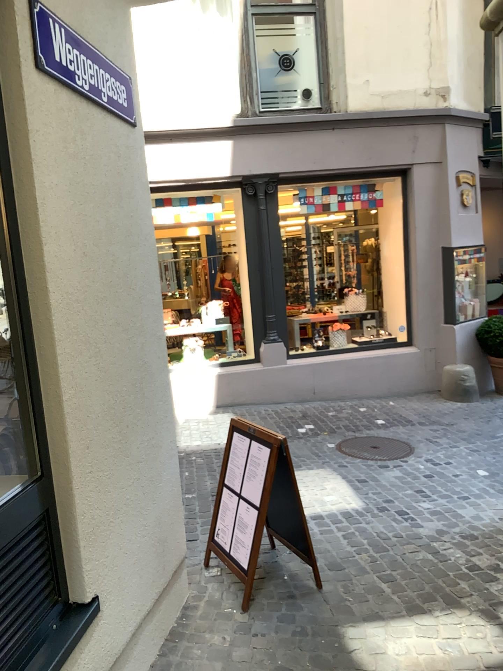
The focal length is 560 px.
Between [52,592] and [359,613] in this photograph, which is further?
[359,613]

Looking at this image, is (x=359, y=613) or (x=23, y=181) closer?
(x=23, y=181)

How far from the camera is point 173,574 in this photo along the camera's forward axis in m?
2.78

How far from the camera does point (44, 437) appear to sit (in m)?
1.76

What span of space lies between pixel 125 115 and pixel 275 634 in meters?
2.37

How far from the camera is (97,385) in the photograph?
1981 mm

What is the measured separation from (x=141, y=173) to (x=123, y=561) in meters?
1.62

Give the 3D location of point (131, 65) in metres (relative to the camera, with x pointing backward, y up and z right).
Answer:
(-2.49, 1.18, -0.54)

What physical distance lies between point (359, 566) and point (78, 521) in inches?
73.4

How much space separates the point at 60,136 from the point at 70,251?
0.37 meters

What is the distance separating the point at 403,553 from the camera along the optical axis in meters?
3.23

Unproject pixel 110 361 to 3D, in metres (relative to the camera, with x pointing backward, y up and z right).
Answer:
(-2.11, -0.11, -0.53)

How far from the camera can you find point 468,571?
2982 millimetres

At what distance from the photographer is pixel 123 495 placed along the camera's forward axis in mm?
2135

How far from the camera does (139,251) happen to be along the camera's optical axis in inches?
96.2

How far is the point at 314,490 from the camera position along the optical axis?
4230mm

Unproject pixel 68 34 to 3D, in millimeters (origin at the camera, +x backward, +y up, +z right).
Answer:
(-1882, 1002, -617)

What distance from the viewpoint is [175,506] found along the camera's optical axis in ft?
9.27

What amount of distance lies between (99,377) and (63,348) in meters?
0.27

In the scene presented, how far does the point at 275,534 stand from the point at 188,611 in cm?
55
